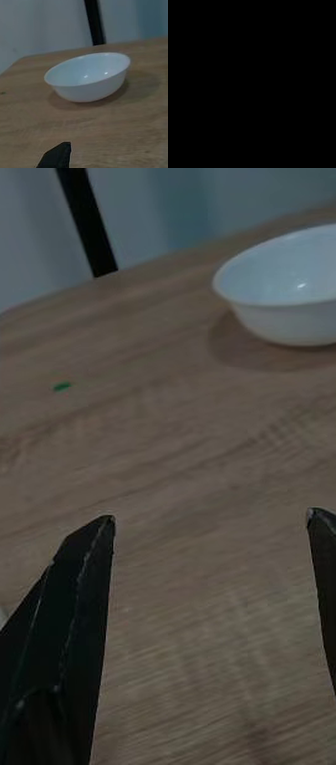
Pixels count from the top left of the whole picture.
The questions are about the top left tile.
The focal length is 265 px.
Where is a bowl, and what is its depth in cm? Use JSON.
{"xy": [86, 76], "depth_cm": 50.6}
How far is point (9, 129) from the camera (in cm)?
40.5
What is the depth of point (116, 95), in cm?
44.3
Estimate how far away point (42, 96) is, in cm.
50.1
